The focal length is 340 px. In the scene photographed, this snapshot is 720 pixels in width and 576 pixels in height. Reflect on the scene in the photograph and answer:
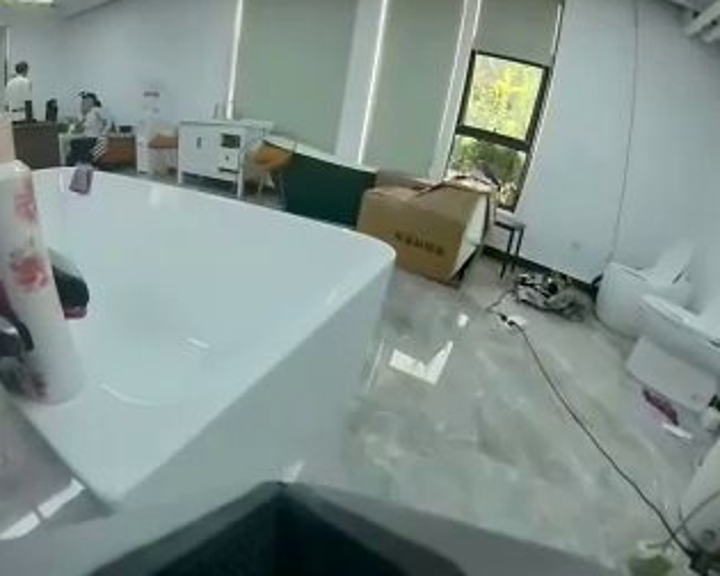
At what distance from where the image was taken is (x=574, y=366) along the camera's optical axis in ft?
5.357

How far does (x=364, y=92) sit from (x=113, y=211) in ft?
9.480

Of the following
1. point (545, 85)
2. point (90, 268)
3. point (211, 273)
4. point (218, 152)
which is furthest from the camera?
point (218, 152)

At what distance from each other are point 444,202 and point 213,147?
8.507 feet

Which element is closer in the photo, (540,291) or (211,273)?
(211,273)

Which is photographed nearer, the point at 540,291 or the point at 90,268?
the point at 90,268

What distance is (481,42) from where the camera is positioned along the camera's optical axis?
9.323 ft

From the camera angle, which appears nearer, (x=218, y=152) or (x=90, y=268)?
(x=90, y=268)

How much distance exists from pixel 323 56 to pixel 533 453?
12.289 feet

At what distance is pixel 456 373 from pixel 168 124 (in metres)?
4.503

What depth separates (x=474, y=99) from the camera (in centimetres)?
308.5

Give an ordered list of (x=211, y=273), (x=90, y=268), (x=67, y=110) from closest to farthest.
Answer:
(x=211, y=273)
(x=90, y=268)
(x=67, y=110)

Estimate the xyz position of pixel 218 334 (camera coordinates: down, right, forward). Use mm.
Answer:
(138, -421, 961)

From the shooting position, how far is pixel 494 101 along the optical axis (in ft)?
9.956

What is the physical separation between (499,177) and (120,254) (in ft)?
10.756

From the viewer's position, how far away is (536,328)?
1.941 meters

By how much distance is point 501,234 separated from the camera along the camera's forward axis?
3.156m

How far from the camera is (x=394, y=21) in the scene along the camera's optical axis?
116.61 inches

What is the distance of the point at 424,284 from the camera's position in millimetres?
2164

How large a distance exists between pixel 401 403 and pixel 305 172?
234.1cm

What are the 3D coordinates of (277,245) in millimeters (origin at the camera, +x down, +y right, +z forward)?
(-108, -202, 839)

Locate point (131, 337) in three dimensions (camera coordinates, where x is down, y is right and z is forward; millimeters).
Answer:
(155, -751, 974)

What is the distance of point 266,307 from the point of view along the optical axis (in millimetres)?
884
